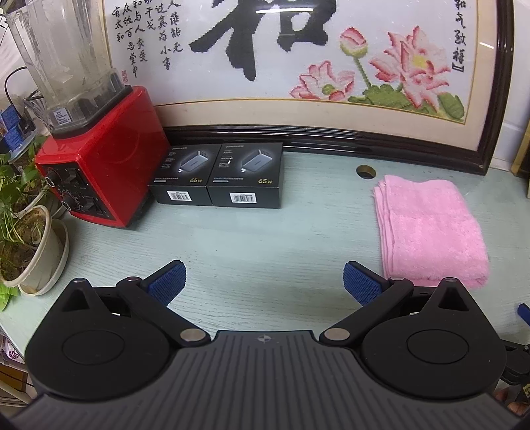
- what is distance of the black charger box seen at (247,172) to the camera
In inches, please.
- The black charger box seen at (247,172) sits about 13.5 inches away.
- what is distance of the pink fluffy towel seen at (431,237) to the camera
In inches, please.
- The pink fluffy towel seen at (431,237) sits about 10.6 inches away.
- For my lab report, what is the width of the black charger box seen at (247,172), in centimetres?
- 10.3 centimetres or so.
